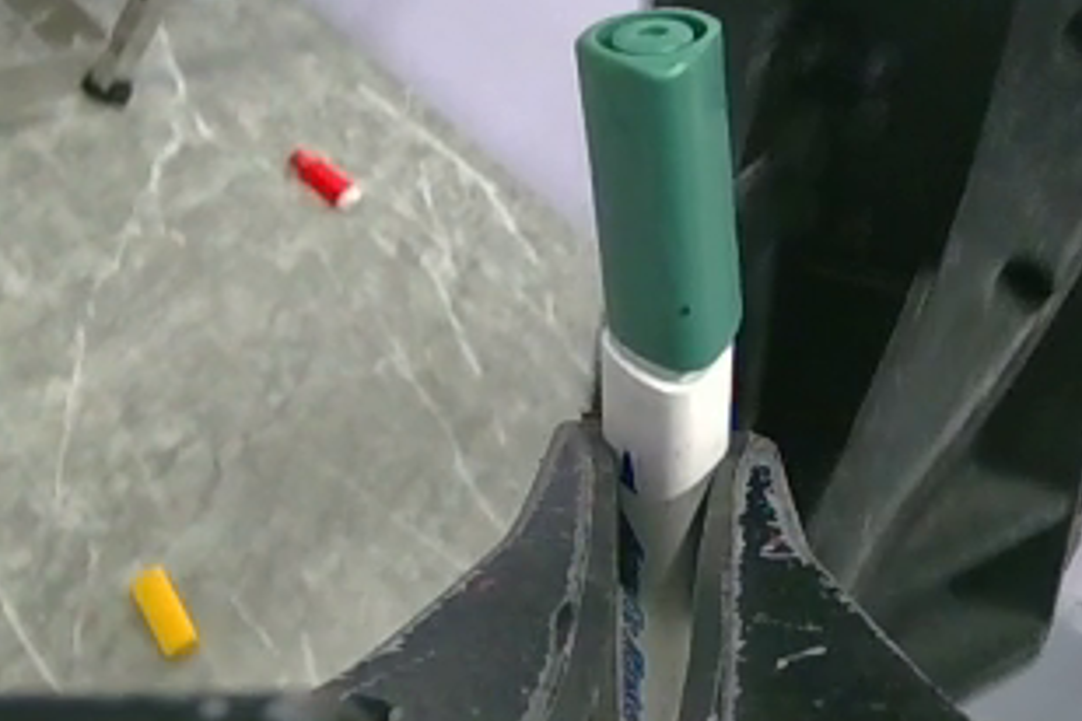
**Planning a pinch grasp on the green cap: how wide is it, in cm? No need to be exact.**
1

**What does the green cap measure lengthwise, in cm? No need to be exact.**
3

